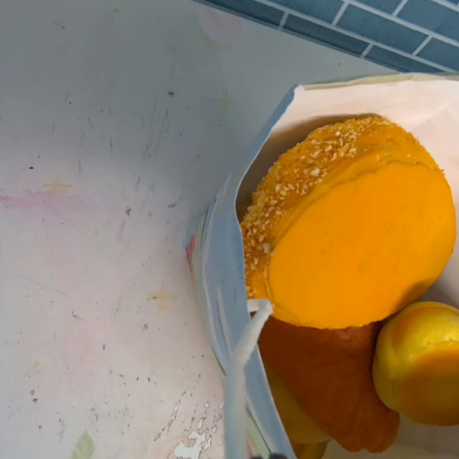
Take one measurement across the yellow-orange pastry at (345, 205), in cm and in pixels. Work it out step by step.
True span ≈ 9.2 cm
Opposite edges: (335, 124), (360, 325)
Span in pixels = √((360 - 335)² + (325 - 124)²) = 203 px
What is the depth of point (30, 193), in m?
0.358
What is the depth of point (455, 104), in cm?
17.6
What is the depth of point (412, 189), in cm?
16.5
